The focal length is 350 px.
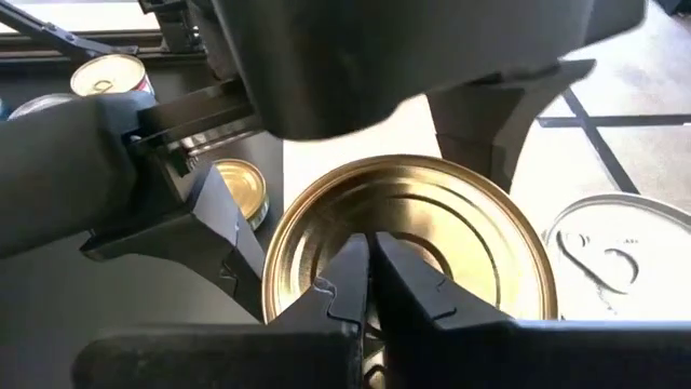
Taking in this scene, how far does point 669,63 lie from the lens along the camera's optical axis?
1.892 metres

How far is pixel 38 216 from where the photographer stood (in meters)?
0.080

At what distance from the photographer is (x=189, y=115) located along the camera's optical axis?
0.336 ft

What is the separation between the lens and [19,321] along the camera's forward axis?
0.319 metres

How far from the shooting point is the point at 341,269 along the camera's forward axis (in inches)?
3.11

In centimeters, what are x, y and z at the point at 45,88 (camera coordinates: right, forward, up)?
(-42.3, 49.0, 15.1)

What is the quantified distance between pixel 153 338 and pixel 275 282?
75 millimetres

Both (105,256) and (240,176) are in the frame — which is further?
(240,176)

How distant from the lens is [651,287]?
138 millimetres

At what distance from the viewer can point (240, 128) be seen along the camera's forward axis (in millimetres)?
109

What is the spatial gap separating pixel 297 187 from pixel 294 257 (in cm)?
30.0

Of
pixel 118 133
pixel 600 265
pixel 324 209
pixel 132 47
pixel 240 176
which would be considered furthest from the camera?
pixel 132 47

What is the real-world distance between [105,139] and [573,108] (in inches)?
78.22

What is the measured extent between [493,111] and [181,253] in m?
0.109

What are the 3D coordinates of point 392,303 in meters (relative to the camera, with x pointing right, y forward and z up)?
(0.011, 0.082, -0.025)

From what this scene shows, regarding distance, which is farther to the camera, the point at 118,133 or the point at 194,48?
the point at 194,48

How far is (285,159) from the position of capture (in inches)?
16.98
